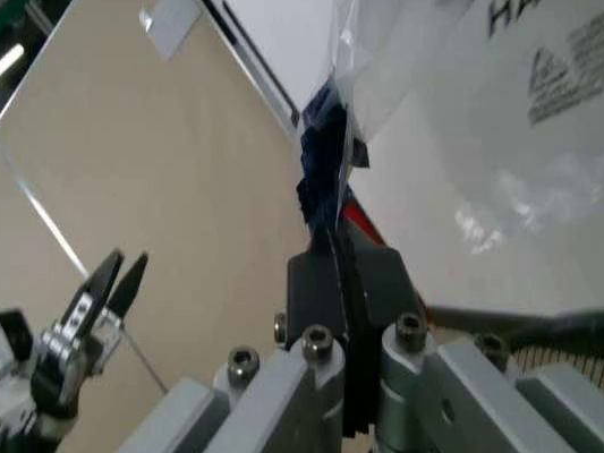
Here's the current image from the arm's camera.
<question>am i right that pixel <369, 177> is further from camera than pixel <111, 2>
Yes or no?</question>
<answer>No.</answer>
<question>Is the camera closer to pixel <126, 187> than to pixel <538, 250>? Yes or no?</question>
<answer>No.</answer>
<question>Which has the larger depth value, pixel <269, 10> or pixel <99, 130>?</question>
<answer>Pixel <99, 130> is more distant.</answer>
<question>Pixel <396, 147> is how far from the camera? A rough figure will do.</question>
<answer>Depth: 65 centimetres.</answer>
